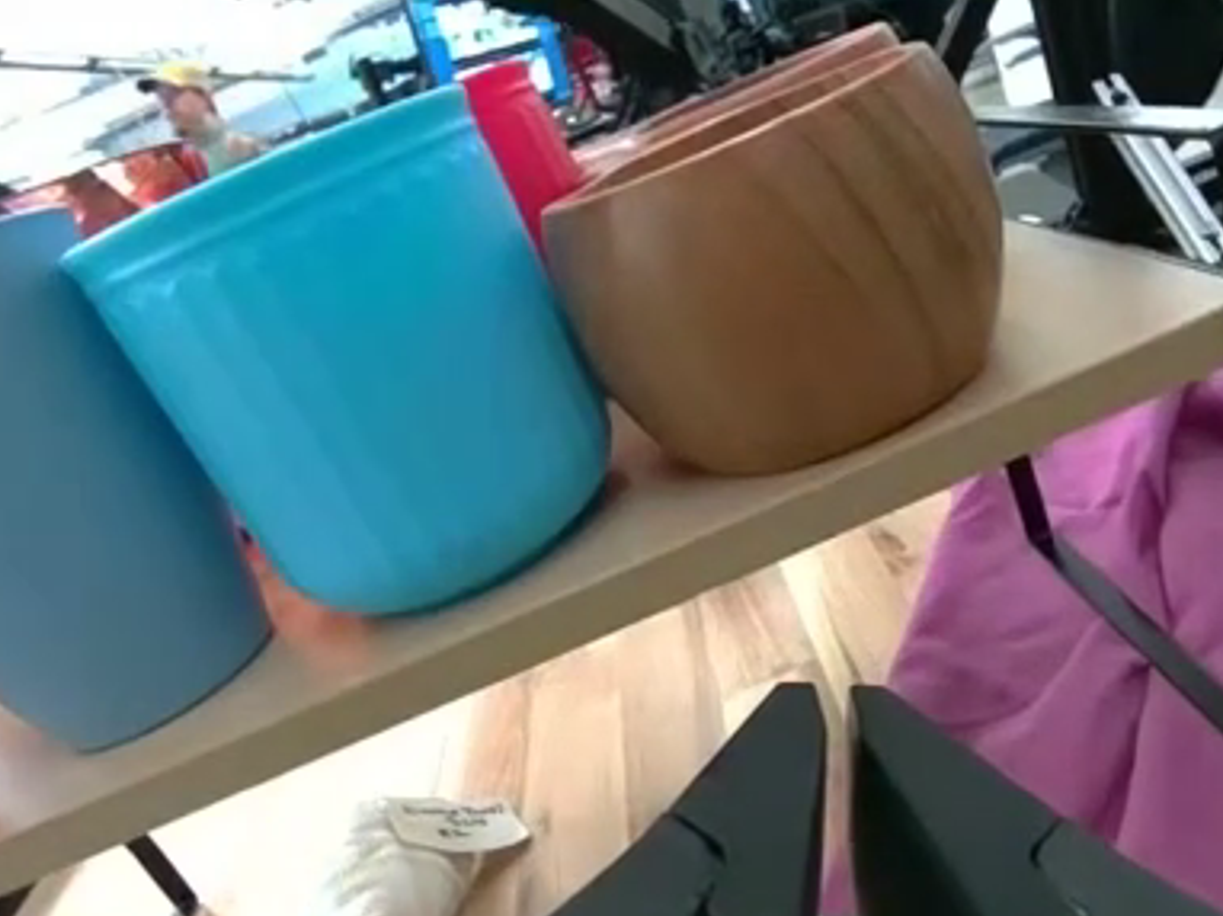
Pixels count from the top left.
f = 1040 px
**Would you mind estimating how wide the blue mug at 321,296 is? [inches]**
3.0 inches

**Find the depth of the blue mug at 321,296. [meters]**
0.183 meters

